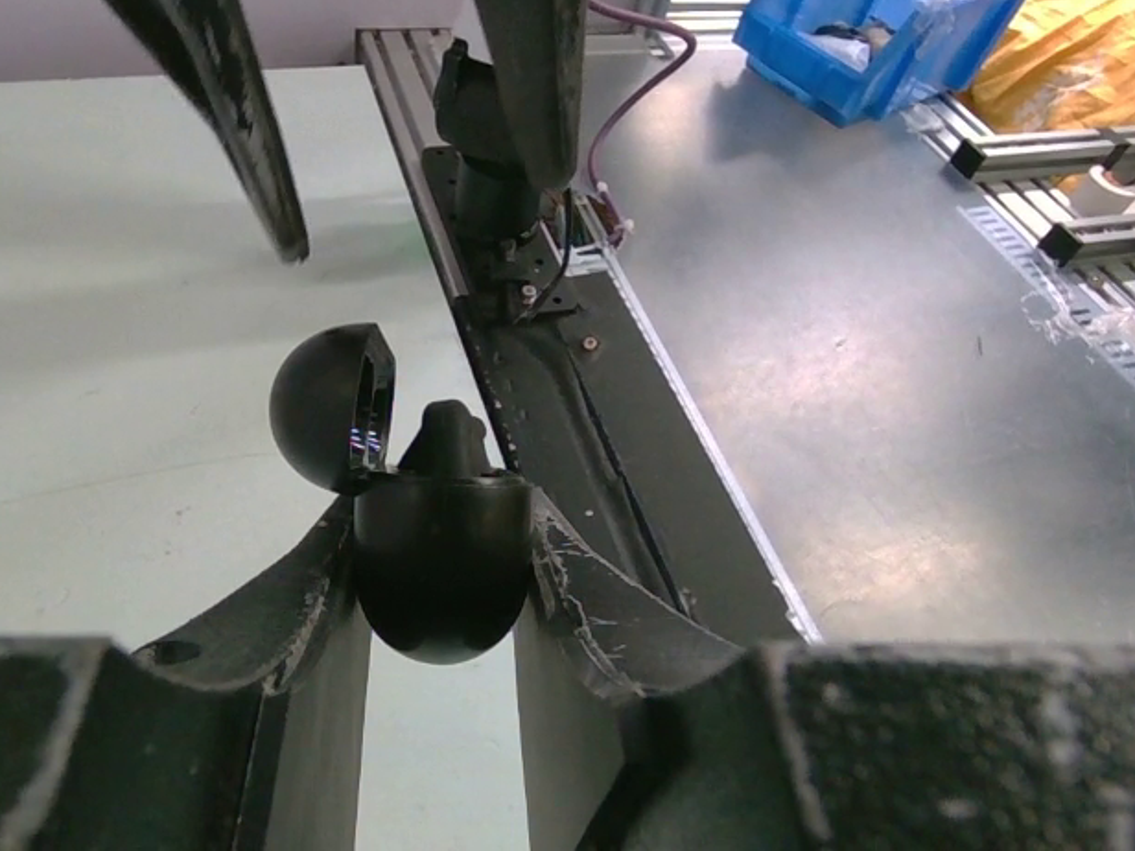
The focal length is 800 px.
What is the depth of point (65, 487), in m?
0.434
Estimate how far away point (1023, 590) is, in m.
0.447
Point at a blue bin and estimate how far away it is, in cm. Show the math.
Position in the image: (936, 50)
Edge pixels: (739, 46), (994, 46)
Size in pixels = 994 − 739 = 255 px
Physical size ≈ 24.8 cm
Distance = focal length × physical size ÷ size in pixels = 800 × 24.8 ÷ 255 = 77.8 cm
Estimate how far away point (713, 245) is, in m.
0.614
